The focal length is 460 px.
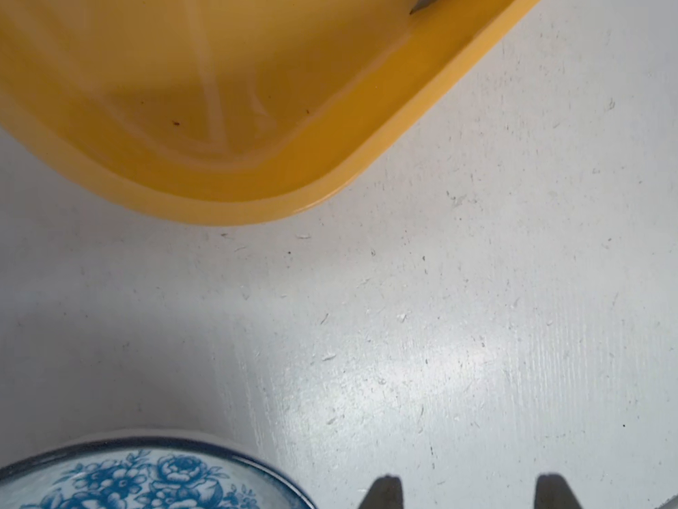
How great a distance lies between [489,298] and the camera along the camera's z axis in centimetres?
22.7

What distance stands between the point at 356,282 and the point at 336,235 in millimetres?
21

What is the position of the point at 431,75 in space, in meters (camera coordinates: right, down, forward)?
(0.029, -0.051, 0.133)

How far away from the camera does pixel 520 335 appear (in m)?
0.236

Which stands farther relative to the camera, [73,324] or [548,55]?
[548,55]

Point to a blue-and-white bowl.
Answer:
[177, 442]

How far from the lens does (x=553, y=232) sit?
23.6cm

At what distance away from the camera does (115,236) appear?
176 millimetres

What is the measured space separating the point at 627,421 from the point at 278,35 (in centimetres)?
28.8

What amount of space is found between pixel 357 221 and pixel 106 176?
0.350 feet

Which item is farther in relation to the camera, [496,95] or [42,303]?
[496,95]

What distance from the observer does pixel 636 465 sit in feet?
0.910

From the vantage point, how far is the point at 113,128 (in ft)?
0.536

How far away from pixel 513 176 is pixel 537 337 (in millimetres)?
84

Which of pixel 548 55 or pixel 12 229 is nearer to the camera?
pixel 12 229

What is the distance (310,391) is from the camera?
0.671 ft

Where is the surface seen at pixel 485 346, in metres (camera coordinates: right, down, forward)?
(0.077, 0.044, 0.230)

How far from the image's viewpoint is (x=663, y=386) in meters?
0.279
